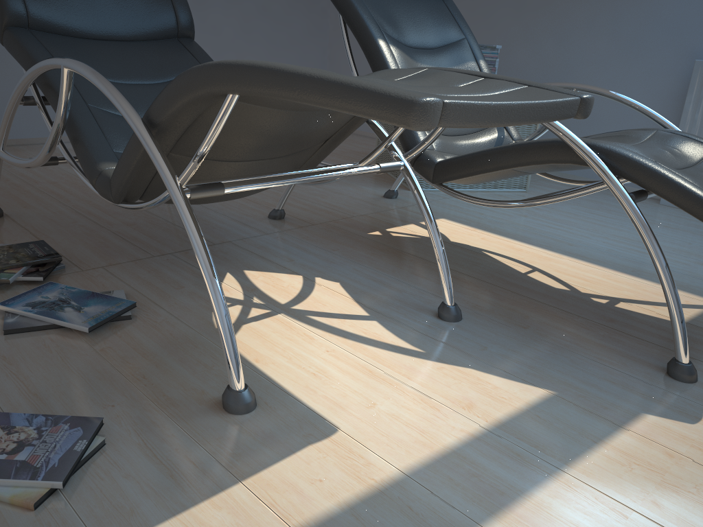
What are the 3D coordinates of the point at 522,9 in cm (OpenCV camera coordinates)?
(113, -168, 402)

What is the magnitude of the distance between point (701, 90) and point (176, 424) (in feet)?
10.7

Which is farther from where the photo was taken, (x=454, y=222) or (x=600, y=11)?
(x=600, y=11)

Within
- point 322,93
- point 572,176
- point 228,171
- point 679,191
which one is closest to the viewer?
point 322,93

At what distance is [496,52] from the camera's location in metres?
3.41

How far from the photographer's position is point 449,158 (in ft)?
6.76

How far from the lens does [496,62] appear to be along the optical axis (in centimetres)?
342

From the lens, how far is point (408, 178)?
184cm

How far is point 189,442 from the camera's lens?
1.20 metres

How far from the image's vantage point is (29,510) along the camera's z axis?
101 cm

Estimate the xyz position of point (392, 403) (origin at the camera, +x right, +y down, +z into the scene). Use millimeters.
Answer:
(93, 318, 1380)

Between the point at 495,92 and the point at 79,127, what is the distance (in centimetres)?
123

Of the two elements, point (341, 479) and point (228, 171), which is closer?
point (341, 479)

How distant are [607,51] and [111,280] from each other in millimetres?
3204

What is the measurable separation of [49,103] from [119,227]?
0.55m

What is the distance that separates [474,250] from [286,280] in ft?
2.79

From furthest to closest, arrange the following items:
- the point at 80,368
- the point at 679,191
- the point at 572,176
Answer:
1. the point at 572,176
2. the point at 679,191
3. the point at 80,368

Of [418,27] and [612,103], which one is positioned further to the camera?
[612,103]

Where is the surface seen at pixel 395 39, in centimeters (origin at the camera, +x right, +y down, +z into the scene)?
(17, -86, 232)

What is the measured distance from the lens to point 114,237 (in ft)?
7.62

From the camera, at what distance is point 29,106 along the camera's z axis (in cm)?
383

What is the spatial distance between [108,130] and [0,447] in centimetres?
108

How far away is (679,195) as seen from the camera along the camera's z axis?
1.56 meters
